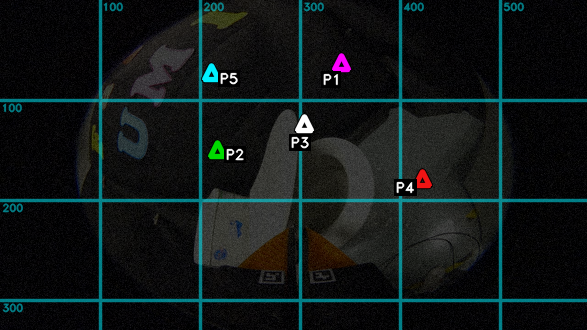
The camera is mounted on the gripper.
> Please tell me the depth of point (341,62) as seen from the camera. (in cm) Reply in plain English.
From where the picture was taken, point (341,62) is about 52.4 centimetres away.
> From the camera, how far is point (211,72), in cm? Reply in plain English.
The image puts point (211,72) at a depth of 39.8 centimetres.
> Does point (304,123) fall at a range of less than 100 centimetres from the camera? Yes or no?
Yes.
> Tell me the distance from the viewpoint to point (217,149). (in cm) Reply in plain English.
In this image, the depth of point (217,149) is roughly 67.5 centimetres.
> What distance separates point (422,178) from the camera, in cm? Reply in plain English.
Point (422,178) appears at a camera distance of 52.5 centimetres.
